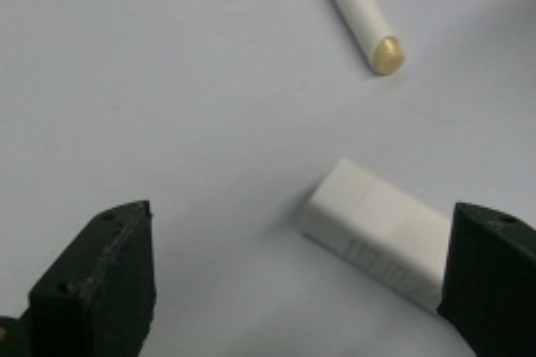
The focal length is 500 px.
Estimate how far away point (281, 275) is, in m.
0.146
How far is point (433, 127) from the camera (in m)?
0.173
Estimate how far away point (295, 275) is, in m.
0.146
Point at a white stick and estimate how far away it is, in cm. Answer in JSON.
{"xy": [353, 1], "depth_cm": 18.6}
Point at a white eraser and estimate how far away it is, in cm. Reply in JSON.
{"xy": [364, 219], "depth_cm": 13.3}
